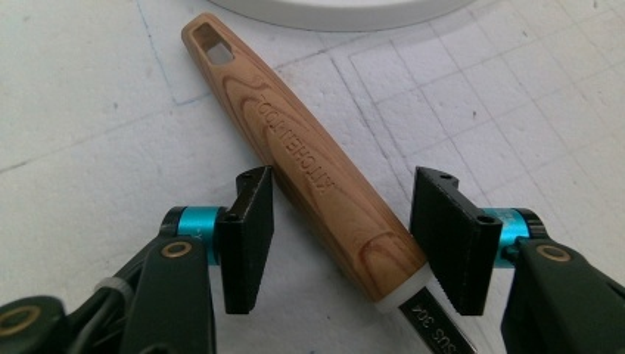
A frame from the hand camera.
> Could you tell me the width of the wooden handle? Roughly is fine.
2 cm
